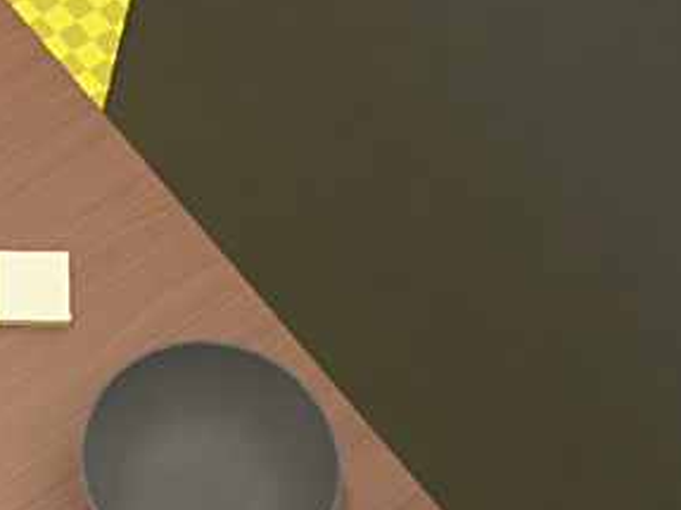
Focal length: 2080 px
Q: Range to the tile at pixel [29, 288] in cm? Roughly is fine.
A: 143 cm.
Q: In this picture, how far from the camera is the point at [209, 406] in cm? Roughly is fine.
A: Approximately 142 cm.
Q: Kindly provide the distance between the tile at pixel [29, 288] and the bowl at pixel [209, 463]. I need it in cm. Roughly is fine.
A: That's roughly 18 cm.
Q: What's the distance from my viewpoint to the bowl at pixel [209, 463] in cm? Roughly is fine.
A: It's roughly 141 cm from the lens.
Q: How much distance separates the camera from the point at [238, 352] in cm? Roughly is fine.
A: Looks like 141 cm.
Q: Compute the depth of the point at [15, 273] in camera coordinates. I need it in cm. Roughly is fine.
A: I'd say 144 cm.
